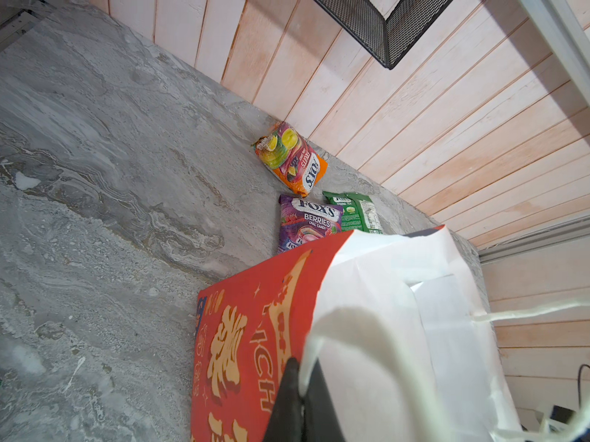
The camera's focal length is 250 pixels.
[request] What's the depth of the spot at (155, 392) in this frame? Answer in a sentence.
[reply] The spot at (155, 392) sits about 0.277 m away.
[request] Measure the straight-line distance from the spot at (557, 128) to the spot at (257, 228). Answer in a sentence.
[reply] I'd say 0.595 m.
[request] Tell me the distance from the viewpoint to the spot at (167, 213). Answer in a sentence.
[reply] It's about 0.355 m away.
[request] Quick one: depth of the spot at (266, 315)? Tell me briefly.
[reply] Depth: 0.121 m.
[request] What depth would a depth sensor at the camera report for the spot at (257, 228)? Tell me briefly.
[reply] 0.417 m.
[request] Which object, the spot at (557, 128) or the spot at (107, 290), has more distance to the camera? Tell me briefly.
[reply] The spot at (557, 128), by depth.
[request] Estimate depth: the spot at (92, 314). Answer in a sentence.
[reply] That's 0.276 m.
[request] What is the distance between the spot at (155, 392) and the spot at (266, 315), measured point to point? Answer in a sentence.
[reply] I get 0.250 m.
